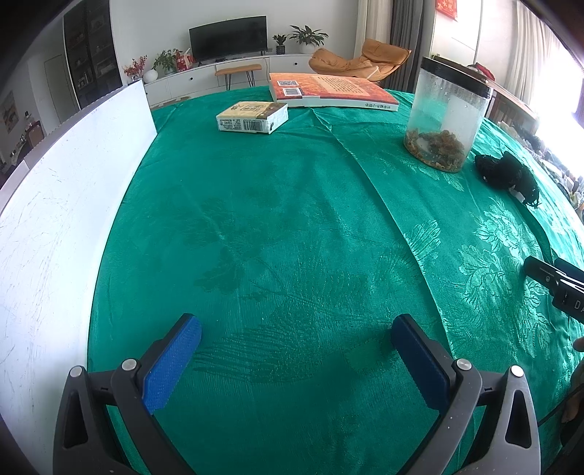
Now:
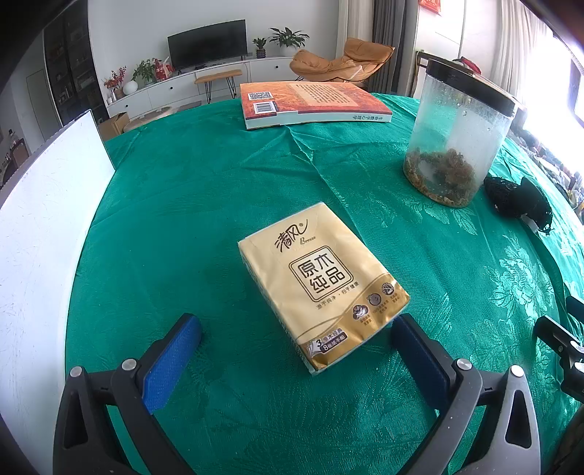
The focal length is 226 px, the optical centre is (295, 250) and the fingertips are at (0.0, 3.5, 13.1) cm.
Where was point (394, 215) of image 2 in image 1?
[393, 168]
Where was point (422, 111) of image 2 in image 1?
[417, 98]
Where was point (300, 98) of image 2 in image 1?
[321, 87]
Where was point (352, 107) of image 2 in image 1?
[365, 96]
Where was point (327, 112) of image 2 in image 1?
[344, 99]
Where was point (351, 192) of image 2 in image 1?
[361, 151]
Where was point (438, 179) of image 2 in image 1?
[432, 151]
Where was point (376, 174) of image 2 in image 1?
[380, 143]
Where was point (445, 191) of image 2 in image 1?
[436, 158]
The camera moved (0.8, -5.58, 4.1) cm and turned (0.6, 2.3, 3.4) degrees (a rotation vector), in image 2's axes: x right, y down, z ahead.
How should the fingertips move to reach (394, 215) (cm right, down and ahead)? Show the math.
Same point in image 1: (393, 168)
Lens distortion: too large to triangulate
Estimated depth ≈ 15.6 cm
Right of the camera ≈ 7.4 cm
Down from the camera ≈ -2.7 cm
Offset = (right, down, depth) − fingertips = (7.4, -2.7, 15.6) − (0.0, 3.5, 13.1) = (7.4, -6.2, 2.5) cm
Between the fingers? no
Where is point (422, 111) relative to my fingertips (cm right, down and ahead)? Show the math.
Same point in image 1: (417, 98)
Lens distortion: too large to triangulate
Estimated depth ≈ 13.6 cm
Right of the camera ≈ 10.4 cm
Down from the camera ≈ -11.3 cm
Offset = (right, down, depth) − fingertips = (10.4, -11.3, 13.6) − (0.0, 3.5, 13.1) = (10.4, -14.8, 0.5) cm
Between the fingers? no
